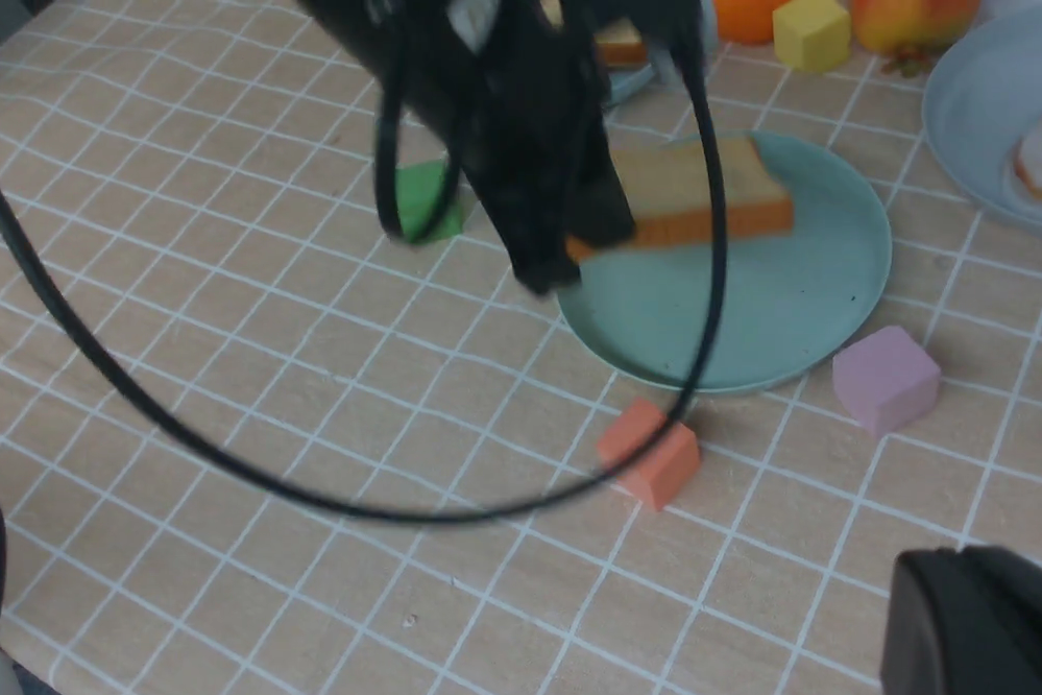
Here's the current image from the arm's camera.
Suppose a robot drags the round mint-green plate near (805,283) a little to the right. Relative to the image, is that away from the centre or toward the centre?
Away from the centre.
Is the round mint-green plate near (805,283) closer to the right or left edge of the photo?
Right.
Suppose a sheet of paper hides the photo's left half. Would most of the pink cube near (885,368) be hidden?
No.
